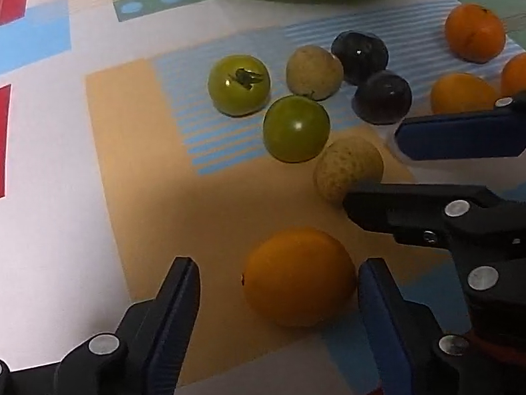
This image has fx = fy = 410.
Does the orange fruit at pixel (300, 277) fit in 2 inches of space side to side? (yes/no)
Yes.
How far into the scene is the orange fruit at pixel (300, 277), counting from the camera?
4.6 inches.
